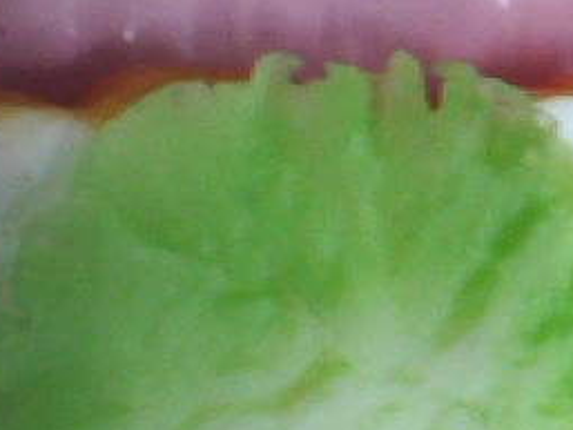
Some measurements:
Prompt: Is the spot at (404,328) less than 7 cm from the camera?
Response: No.

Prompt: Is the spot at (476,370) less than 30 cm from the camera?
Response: Yes.

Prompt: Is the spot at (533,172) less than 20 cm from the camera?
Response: Yes.

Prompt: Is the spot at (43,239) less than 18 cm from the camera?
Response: Yes.

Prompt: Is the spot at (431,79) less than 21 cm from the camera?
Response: Yes.

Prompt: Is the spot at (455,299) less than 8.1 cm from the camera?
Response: No.

